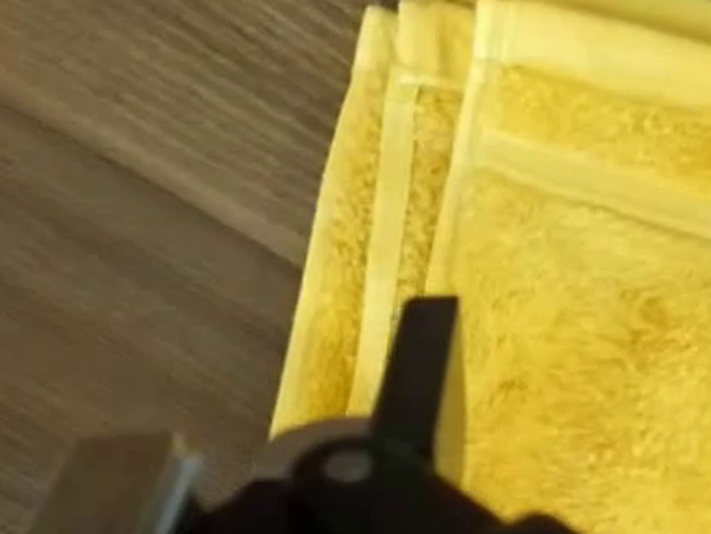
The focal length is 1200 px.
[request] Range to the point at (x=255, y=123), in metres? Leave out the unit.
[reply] 0.295
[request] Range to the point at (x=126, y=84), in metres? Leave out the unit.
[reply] 0.302
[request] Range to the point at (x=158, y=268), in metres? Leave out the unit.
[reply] 0.321
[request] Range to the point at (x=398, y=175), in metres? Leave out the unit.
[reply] 0.284
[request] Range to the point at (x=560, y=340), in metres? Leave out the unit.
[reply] 0.288
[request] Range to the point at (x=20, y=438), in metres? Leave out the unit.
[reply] 0.359
